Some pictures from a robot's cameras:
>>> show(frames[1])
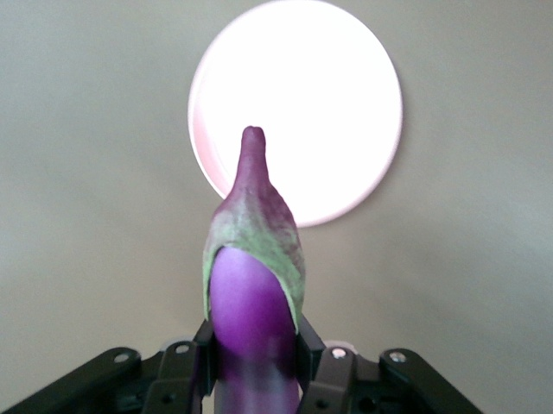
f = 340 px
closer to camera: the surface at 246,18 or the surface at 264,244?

It's the surface at 264,244.

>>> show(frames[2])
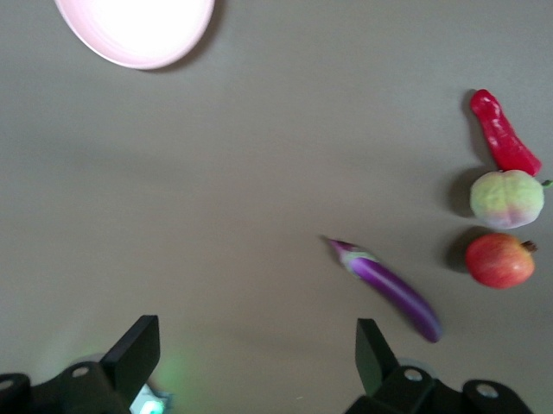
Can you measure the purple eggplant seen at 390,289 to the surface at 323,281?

That's roughly 10.4 cm.

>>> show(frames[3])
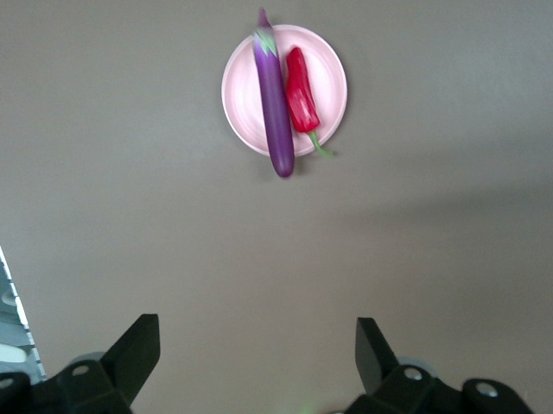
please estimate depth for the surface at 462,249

Somewhere near 56.9 cm.

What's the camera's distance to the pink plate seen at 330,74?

Around 52.7 cm.

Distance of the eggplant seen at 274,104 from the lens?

49.7 cm, roughly.

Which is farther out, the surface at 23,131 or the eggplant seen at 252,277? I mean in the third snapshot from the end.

The surface at 23,131 sits farther back.

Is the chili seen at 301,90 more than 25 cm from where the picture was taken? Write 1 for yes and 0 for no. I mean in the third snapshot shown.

1

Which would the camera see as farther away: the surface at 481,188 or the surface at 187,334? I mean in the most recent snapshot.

The surface at 187,334, by depth.

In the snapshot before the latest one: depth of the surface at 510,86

Close to 43.1 cm.

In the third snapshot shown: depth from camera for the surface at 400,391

Roughly 9.7 cm from the viewpoint.

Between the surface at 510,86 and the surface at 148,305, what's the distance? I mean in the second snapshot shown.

approx 63.4 cm

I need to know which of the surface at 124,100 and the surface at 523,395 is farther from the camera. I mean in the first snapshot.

The surface at 124,100 lies farther out.

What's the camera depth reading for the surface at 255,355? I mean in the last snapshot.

Around 66.6 cm.

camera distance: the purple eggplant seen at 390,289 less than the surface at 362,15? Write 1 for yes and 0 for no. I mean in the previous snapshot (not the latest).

0

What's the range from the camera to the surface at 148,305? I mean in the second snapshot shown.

It's 57.2 cm away.

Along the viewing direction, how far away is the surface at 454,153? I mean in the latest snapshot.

I'd estimate 53.8 cm.

